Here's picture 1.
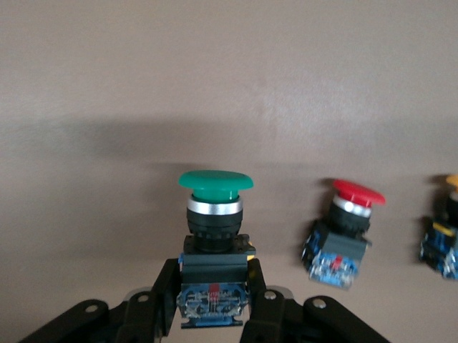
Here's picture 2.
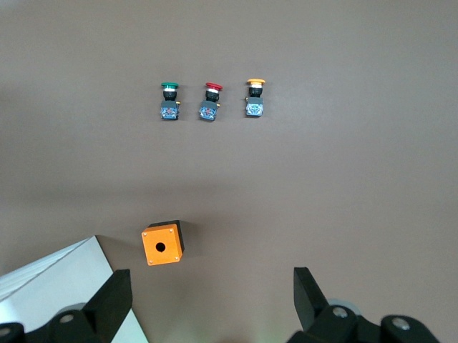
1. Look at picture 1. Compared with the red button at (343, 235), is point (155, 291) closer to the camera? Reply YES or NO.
YES
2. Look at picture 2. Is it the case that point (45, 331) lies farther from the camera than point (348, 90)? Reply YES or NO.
NO
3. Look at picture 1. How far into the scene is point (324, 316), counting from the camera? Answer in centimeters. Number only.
10.1
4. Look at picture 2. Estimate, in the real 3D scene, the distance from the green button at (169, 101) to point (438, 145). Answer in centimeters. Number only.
61.1
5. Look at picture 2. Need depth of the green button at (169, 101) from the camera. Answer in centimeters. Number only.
59.7
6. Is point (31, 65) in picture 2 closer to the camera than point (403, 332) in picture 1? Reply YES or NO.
NO
